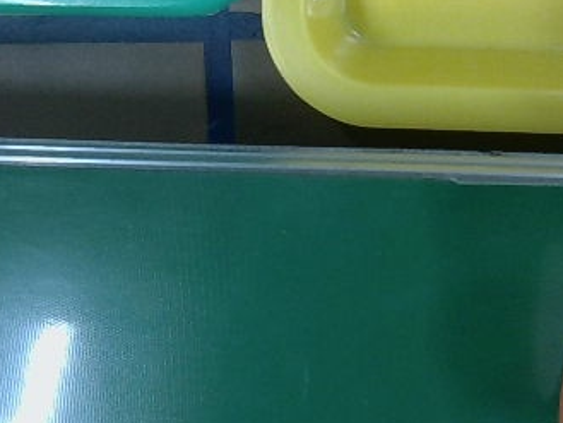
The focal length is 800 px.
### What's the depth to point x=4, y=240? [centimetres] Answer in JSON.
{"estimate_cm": 24.0}

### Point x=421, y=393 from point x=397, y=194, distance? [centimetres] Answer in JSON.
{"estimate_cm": 6.3}

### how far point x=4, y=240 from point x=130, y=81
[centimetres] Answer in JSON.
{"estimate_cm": 8.2}

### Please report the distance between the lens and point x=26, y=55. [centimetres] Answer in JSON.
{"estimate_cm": 29.6}

